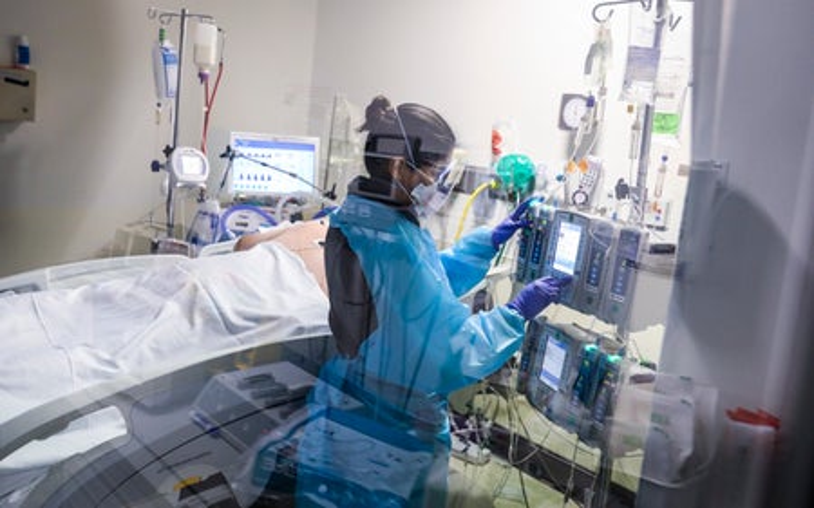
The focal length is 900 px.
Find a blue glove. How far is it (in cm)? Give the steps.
Pixel: (538, 295)
Edges: (516, 310), (568, 277)
Span in the image = √((568 - 516)² + (310 - 277)²) = 62 px
True span ≈ 15.4 cm
Depth = focal length × true span / span in the image = 900 × 15.4 / 62 = 223.5 cm
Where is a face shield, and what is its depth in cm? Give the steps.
Pixel: (433, 190)
Edges: (418, 216), (453, 161)
Span in the image = √((453 - 418)² + (216 - 161)²) = 65 px
True span ≈ 14.8 cm
Depth = focal length × true span / span in the image = 900 × 14.8 / 65 = 204.9 cm
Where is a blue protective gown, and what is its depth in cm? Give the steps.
Pixel: (402, 366)
Edges: (362, 503), (427, 232)
Span in the image = √((427 - 362)² + (503 - 232)²) = 279 px
True span ≈ 65.1 cm
Depth = focal length × true span / span in the image = 900 × 65.1 / 279 = 210.0 cm
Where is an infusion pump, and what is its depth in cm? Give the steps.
Pixel: (583, 259)
Edges: (523, 228), (634, 288)
Span in the image = √((634 - 523)² + (288 - 228)²) = 126 px
True span ≈ 29.2 cm
Depth = focal length × true span / span in the image = 900 × 29.2 / 126 = 208.6 cm
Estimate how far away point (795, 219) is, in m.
1.208
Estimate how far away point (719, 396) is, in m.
1.257
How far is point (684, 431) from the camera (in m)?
1.284
